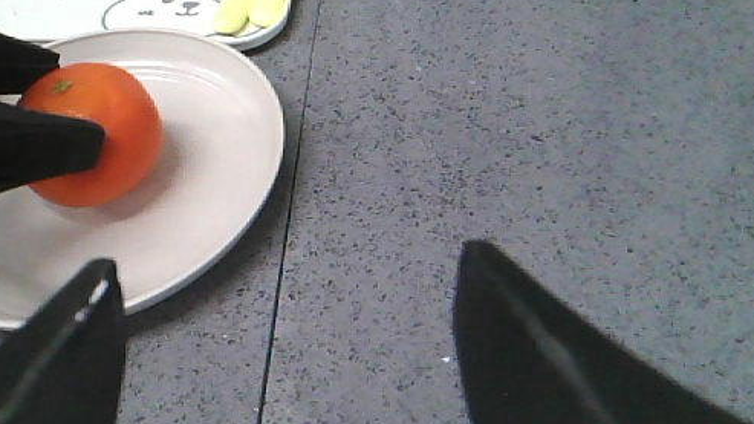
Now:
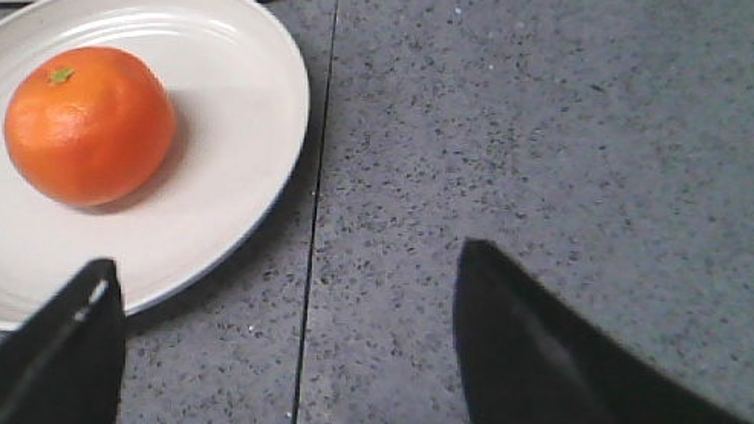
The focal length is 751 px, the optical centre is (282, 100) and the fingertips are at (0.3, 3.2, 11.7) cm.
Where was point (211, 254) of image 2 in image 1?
[191, 267]
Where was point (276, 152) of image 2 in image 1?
[252, 182]
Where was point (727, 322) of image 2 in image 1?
[639, 335]
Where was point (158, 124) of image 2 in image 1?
[149, 139]
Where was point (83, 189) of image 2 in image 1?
[77, 193]
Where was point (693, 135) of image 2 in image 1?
[618, 180]
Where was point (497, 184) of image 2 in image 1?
[447, 217]
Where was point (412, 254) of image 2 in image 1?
[370, 275]
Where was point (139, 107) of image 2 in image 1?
[133, 119]
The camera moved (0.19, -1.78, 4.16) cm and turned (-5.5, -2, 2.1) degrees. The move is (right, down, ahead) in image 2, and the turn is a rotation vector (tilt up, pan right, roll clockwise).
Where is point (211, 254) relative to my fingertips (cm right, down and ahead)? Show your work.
In image 1: (191, 267)
Lens distortion: small
Without the rotation = (191, 267) rotated by (5.5, 2, -2.1) degrees = (224, 195)
Parallax in y = 195 − 254 = -59 px
Pixels from centre = 195 − 100 = 95 px
Depth = (focal length × move down − pixels from centre × move ahead) / parallax = (751 × (-1.78) − 95 × 4.16) / (-59) = (-1336.78 − 395.2) / (-59) = -1731.98 / (-59) = 29.4 cm
Right of the camera = (x − centre x) × depth / focal length = (211 − 282) × 29.4 / 751 = -2.8 cm
Down from the camera = (y − centre y) × depth / focal length = (254 − 100) × 29.4 / 751 = 6.0 cm
From the fingertips = (right, down, depth) − fingertips = (-2.8, 6.0, 29.4) − (0.3, 3.2, 11.7) = (-3.1, 2.8, 17.7) cm
Between the fingers? no
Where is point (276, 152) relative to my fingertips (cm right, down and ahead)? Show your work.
In image 1: (252, 182)
Lens distortion: small
Without the rotation = (252, 182) rotated by (5.5, 2, -2.1) degrees = (280, 110)
Parallax in y = 110 − 152 = -42 px
Pixels from centre = 110 − 100 = 10 px
Depth = (focal length × move down − pixels from centre × move ahead) / parallax = (751 × (-1.78) − 10 × 4.16) / (-42) = (-1336.78 − 41.6) / (-42) = -1378.38 / (-42) = 32.8 cm
Right of the camera = (x − centre x) × depth / focal length = (276 − 282) × 32.8 / 751 = -0.3 cm
Down from the camera = (y − centre y) × depth / focal length = (152 − 100) × 32.8 / 751 = 2.3 cm
From the fingertips = (right, down, depth) − fingertips = (-0.3, 2.3, 32.8) − (0.3, 3.2, 11.7) = (-0.6, -0.9, 21.1) cm
Between the fingers? no
